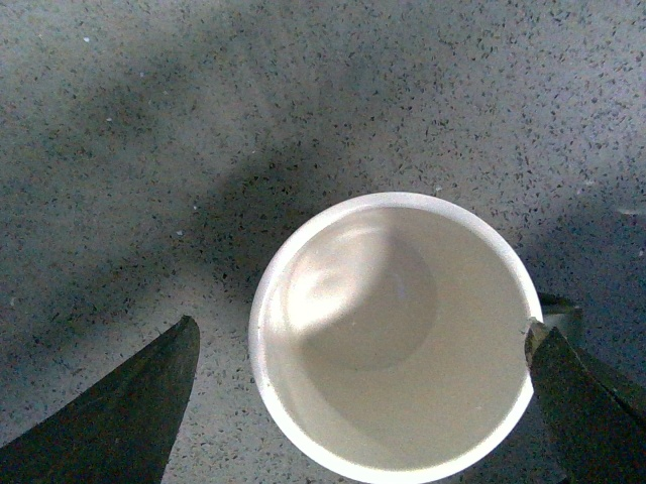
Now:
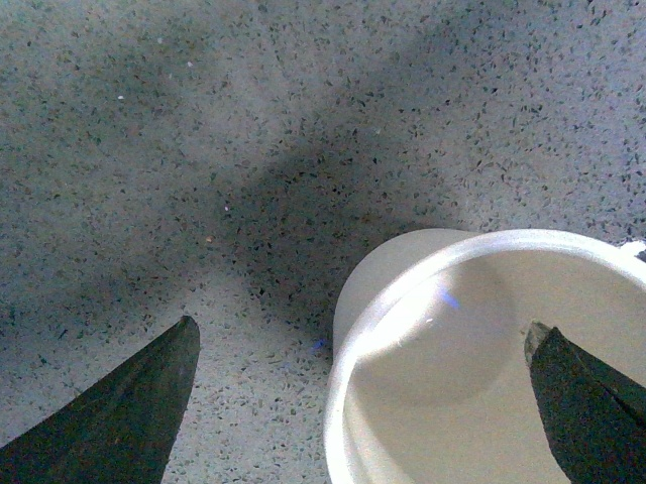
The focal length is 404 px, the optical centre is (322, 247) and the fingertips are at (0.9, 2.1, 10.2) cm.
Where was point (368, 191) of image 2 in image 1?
[311, 190]
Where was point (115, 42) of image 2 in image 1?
[106, 76]
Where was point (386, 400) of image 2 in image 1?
[332, 367]
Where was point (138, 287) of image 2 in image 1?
[120, 275]
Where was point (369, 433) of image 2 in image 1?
[319, 396]
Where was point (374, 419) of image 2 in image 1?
[323, 384]
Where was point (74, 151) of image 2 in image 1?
[70, 163]
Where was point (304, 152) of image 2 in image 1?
[258, 160]
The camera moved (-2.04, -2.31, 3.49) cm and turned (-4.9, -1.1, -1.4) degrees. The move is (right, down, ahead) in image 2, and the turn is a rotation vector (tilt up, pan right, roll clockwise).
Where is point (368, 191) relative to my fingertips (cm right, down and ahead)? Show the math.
Same point in image 1: (311, 190)
Lens distortion: small
Without the rotation = (311, 190) rotated by (4.9, 1.1, 1.4) degrees = (320, 154)
Shift in x = 320 − 368 = -48 px
Pixels from centre = 320 − 322 = -2 px
Depth = (focal length × move right − pixels from centre × move ahead) / shift = (404 × (-2.04) − (-2) × 3.49) / (-48) = (-824.16 − (-6.98)) / (-48) = -817.18 / (-48) = 17.0 cm
Right of the camera = (x − centre x) × depth / focal length = (368 − 322) × 17.0 / 404 = 1.9 cm
Down from the camera = (y − centre y) × depth / focal length = (191 − 247) × 17.0 / 404 = -2.4 cm
From the fingertips = (right, down, depth) − fingertips = (1.9, -2.4, 17.0) − (0.9, 2.1, 10.2) = (1.0, -4.5, 6.8) cm
Between the fingers? no
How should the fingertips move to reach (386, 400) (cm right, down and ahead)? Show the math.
Same point in image 1: (332, 367)
Lens distortion: small
Without the rotation = (332, 367) rotated by (4.9, 1.1, 1.4) degrees = (337, 331)
Shift in y = 331 − 400 = -69 px
Pixels from centre = 331 − 247 = 84 px
Depth = (focal length × move down − pixels from centre × move ahead) / shift = (404 × (-2.31) − 84 × 3.49) / (-69) = (-933.24 − 293.16) / (-69) = -1226.4 / (-69) = 17.8 cm
Right of the camera = (x − centre x) × depth / focal length = (386 − 322) × 17.8 / 404 = 2.8 cm
Down from the camera = (y − centre y) × depth / focal length = (400 − 247) × 17.8 / 404 = 6.7 cm
From the fingertips = (right, down, depth) − fingertips = (2.8, 6.7, 17.8) − (0.9, 2.1, 10.2) = (1.9, 4.6, 7.6) cm
Between the fingers? no
